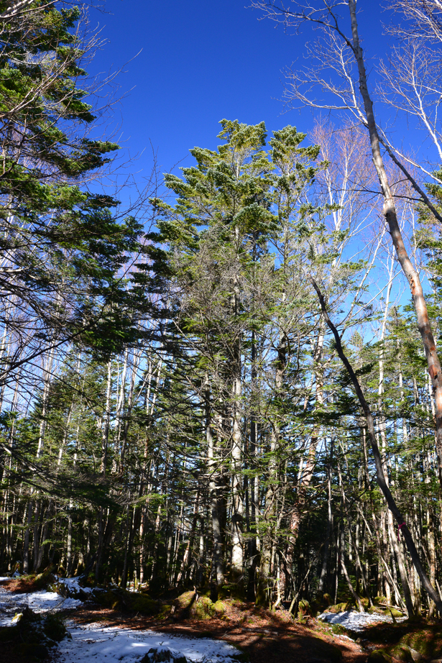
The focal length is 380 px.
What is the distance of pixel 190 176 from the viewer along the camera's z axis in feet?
54.7

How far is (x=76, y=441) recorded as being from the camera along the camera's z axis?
17929 millimetres

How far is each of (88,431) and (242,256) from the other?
10.3 metres

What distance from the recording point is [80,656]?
6.79 meters

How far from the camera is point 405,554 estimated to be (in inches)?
552

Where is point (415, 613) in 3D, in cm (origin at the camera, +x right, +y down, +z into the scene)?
(564, 815, 1072)

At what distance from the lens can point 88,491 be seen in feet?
15.5

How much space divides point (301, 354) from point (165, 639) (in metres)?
7.58

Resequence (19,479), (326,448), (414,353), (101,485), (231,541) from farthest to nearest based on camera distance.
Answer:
(326,448) → (231,541) → (414,353) → (101,485) → (19,479)

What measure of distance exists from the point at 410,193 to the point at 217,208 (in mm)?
7528

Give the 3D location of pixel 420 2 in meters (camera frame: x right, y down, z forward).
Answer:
(3.30, -5.44, 6.48)

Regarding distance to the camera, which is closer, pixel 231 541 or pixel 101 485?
pixel 101 485

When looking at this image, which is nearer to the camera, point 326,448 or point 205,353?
point 205,353

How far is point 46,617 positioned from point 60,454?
954cm

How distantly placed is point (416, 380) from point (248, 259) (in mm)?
7803

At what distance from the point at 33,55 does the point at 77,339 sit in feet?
10.1

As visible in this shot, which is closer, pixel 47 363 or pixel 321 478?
pixel 47 363

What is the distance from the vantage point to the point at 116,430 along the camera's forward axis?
659 inches

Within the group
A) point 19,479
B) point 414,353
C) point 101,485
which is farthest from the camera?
point 414,353

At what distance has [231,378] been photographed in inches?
436

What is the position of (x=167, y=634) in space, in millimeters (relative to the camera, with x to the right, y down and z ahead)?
(-1185, 6759, 8292)

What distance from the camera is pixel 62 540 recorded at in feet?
62.1

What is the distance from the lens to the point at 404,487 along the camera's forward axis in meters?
12.1
